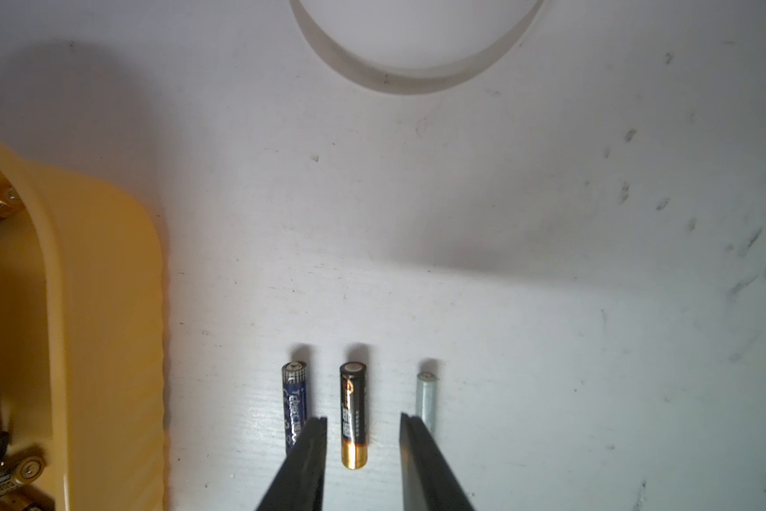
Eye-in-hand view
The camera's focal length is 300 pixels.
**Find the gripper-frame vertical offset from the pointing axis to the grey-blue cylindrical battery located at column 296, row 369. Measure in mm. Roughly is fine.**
down: 29 millimetres

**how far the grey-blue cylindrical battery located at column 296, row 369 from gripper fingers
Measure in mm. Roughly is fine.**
70 millimetres

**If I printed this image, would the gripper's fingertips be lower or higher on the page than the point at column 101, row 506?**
higher

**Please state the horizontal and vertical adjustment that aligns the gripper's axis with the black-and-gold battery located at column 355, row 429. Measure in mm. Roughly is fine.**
left: 3 millimetres and down: 51 millimetres

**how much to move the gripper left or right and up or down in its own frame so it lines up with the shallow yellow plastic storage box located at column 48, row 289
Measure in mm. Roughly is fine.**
left: 107 millimetres and up: 35 millimetres

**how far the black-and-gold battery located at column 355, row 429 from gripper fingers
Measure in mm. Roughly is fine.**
64 millimetres

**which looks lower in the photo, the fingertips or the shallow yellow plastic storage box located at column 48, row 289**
the fingertips

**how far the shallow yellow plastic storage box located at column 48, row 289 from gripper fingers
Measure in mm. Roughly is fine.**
115 millimetres

